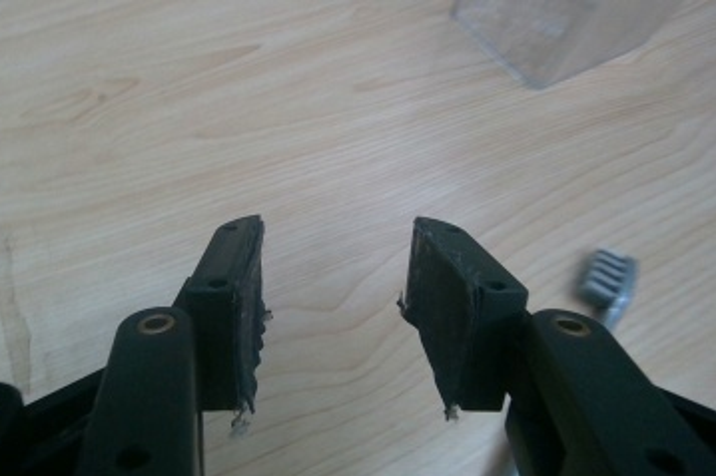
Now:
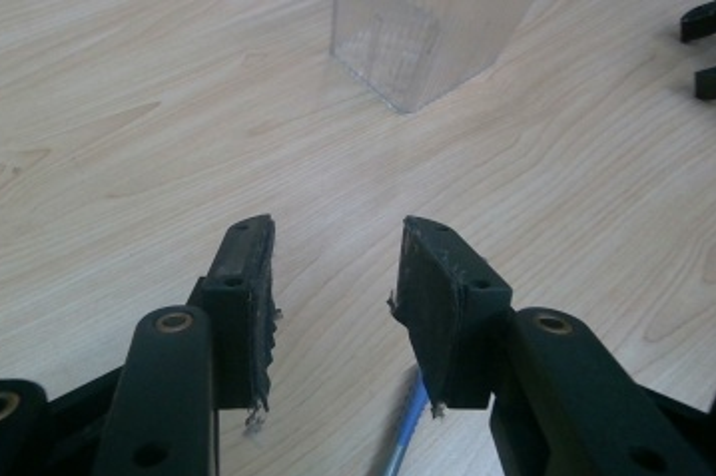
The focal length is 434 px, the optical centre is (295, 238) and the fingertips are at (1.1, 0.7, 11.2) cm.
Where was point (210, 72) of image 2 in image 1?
[317, 21]
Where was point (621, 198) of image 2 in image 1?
out of view
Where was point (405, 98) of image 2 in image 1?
[538, 72]
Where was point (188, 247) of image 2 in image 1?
[279, 201]
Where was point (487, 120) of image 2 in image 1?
[634, 105]
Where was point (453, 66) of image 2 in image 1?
[598, 44]
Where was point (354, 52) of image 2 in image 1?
[480, 17]
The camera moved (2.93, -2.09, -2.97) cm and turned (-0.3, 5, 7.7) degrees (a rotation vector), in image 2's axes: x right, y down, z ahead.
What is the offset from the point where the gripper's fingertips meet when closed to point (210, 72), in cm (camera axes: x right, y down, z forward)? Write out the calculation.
Match in image 1: (317, 21)
Lens distortion: small
Corrected for the turn = (317, 21) rotated by (0.3, -5, -7.7) degrees = (250, 19)
Disparity in y = 19 − 72 = -53 px
Pixels from centre = 19 − 238 = -219 px
Depth = (focal length × move down − pixels from centre × move ahead) ÷ disparity = (434 × (-2.09) − (-219) × (-2.97)) ÷ (-53) = (-907.06 − 650.43) ÷ (-53) = -1557.49 ÷ (-53) = 29.4 cm
Right of the camera = (x − centre x) × depth ÷ focal length = (210 − 295) × 29.4 ÷ 434 = -5.8 cm
Down from the camera = (y − centre y) × depth ÷ focal length = (72 − 238) × 29.4 ÷ 434 = -11.2 cm
Offset = (right, down, depth) − fingertips = (-5.8, -11.2, 29.4) − (1.1, 0.7, 11.2) = (-6.9, -11.9, 18.2) cm
Between the fingers? no
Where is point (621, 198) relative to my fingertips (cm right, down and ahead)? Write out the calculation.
Match in image 1: out of view, so can't triangulate
Depth ≈ 26.1 cm
Right of the camera ≈ 19.9 cm
Down from the camera ≈ -2.5 cm
Offset = (right, down, depth) − fingertips = (19.9, -2.5, 26.1) − (1.1, 0.7, 11.2) = (18.8, -3.2, 14.9) cm
Between the fingers? no
